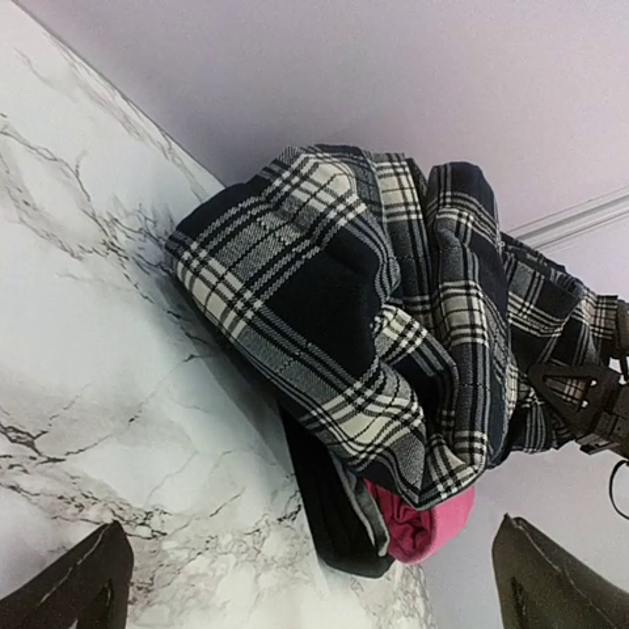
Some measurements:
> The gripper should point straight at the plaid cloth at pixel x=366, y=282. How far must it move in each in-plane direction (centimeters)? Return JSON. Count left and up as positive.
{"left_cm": -2.1, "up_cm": 3.1}
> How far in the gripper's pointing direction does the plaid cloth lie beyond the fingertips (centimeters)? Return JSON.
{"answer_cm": 9.7}
